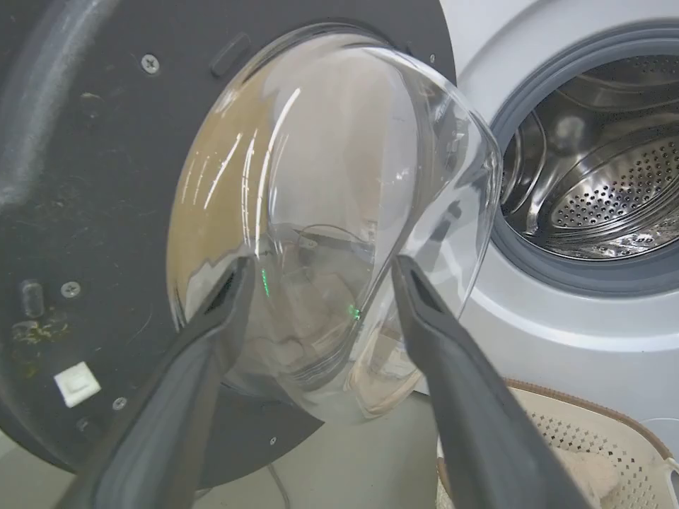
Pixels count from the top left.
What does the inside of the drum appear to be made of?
Perforated metal, probably stainless steel.
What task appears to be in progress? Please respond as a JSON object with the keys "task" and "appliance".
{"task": "loading or unloading laundry", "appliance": "front-loading washing machine"}
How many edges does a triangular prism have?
Nine edges.
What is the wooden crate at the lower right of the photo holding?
It is a light perforated basket, not a wooden crate; it holds some cloth.
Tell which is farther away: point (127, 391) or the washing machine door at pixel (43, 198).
Point (127, 391).
